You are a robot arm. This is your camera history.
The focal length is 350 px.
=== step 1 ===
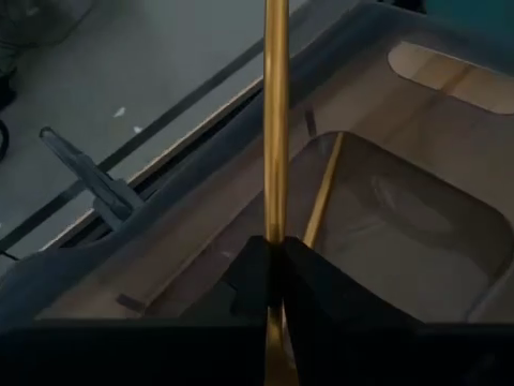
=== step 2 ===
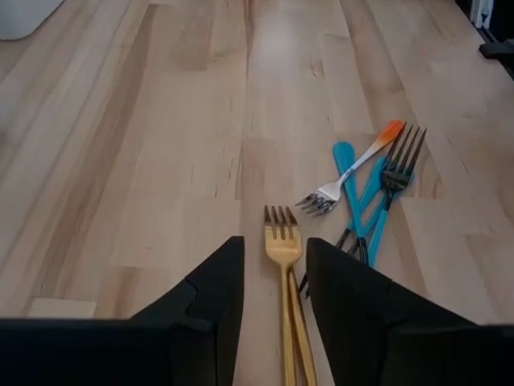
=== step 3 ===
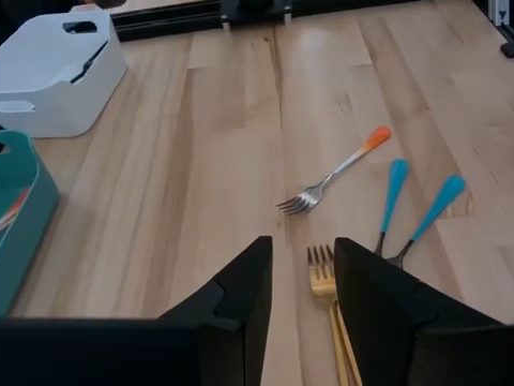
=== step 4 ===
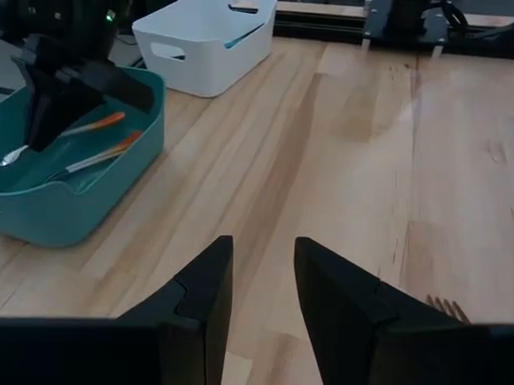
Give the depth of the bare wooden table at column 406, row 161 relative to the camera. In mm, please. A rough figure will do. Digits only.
378
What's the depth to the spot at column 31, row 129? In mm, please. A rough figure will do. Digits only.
299
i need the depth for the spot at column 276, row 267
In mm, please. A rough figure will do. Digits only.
285
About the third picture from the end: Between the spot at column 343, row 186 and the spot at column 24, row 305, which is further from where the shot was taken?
spot at column 343, row 186
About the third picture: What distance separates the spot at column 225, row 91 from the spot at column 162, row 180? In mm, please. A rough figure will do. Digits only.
169
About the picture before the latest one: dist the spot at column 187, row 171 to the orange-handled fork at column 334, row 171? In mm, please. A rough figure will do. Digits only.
170
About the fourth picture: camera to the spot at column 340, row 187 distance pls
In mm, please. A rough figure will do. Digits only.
350
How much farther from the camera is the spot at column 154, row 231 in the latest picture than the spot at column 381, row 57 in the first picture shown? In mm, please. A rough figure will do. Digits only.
74
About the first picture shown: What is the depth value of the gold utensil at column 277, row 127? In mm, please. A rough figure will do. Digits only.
97
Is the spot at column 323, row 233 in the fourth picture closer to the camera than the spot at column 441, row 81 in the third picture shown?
yes
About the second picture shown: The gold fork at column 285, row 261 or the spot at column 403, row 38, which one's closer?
gold fork at column 285, row 261
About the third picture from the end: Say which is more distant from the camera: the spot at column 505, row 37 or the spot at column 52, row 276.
spot at column 505, row 37
